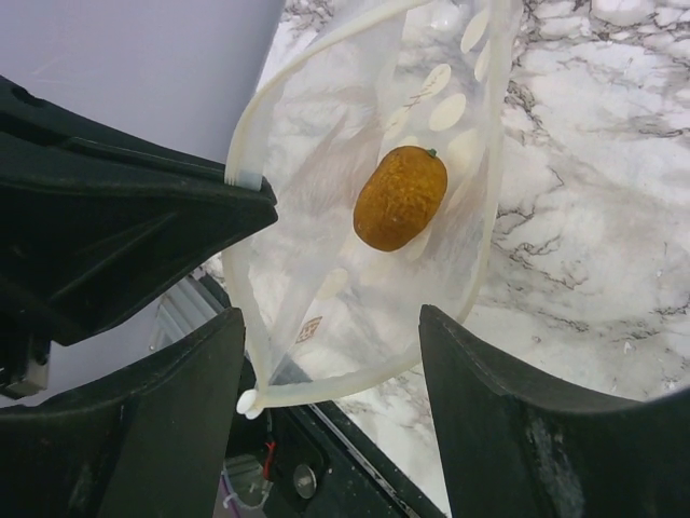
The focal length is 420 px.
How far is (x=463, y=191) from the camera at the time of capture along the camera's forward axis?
12.78 inches

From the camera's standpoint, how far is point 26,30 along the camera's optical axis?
41.3cm

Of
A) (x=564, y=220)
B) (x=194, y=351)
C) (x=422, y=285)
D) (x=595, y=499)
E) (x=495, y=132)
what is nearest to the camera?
(x=595, y=499)

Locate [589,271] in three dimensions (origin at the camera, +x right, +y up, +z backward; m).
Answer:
(0.152, -0.006, -0.264)

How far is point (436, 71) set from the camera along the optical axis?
356 millimetres

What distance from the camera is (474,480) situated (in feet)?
0.282

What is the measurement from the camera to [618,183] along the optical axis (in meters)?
0.258

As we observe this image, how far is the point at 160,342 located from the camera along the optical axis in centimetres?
63.8

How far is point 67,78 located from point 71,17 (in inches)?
2.34

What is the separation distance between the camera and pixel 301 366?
0.413 meters

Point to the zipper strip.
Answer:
[323, 390]

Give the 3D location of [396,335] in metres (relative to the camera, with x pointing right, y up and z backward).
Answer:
(0.040, -0.062, -0.355)

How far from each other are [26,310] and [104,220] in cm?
3.5

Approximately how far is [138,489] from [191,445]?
0.94 inches

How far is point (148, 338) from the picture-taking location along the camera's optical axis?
0.658 m

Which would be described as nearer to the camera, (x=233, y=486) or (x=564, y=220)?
(x=564, y=220)

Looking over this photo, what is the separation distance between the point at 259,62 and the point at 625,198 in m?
0.490

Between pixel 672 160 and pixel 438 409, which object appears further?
pixel 672 160
